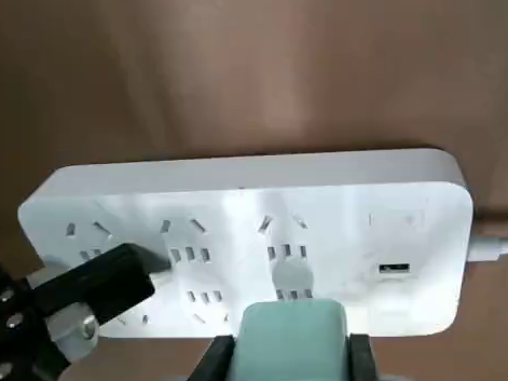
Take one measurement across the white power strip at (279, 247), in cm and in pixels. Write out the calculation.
Actual size: about 17.9 cm
Edge pixels: (42, 258), (469, 239)
Apparent size = sqrt((469 - 42)^2 + (258 - 239)^2) = 427 px
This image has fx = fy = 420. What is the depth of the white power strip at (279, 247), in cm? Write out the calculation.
Distance from the camera = focal length * actual size / apparent size = 420 * 17.9 / 427 = 17.6 cm
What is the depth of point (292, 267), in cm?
17.5
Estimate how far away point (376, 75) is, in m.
0.16
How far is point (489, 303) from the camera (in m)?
0.23
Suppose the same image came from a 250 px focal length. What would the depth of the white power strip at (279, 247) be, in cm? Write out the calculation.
Distance from the camera = focal length * actual size / apparent size = 250 * 17.9 / 427 = 10.5 cm
